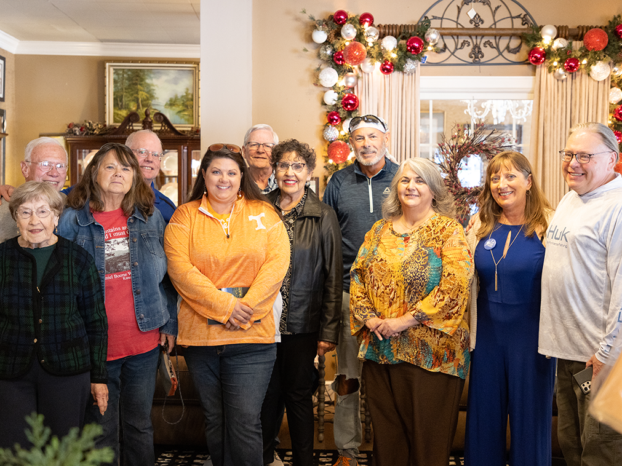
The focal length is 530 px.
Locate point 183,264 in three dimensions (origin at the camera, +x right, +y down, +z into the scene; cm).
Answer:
(-53, 13, 220)

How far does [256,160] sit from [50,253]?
53.0 inches

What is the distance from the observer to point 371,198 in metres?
2.84

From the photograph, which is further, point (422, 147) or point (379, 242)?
point (422, 147)

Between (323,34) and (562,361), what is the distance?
398 centimetres

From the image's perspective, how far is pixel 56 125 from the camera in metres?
8.26

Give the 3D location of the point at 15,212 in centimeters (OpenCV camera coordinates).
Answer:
(-109, -8, 198)

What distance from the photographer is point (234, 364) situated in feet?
7.23

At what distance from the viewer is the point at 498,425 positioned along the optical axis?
2.27 metres

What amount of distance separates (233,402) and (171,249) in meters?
0.68

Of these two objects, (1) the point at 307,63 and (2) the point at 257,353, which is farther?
(1) the point at 307,63

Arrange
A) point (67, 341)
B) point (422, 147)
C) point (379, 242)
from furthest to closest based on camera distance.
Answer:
point (422, 147)
point (379, 242)
point (67, 341)

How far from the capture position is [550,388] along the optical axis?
7.27ft

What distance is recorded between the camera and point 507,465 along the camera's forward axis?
9.63 ft

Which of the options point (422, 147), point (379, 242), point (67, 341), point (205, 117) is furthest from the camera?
point (422, 147)

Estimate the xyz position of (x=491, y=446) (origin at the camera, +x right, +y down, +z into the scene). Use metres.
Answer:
(0.77, 0.91, 2.27)

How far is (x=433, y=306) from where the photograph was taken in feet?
7.06

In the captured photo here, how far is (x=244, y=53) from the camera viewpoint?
4.91 meters

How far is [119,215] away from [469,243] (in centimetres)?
156

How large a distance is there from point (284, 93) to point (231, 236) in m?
3.51

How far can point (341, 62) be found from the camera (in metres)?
5.25

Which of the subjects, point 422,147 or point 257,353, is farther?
point 422,147

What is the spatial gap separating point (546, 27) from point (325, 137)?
2407 millimetres
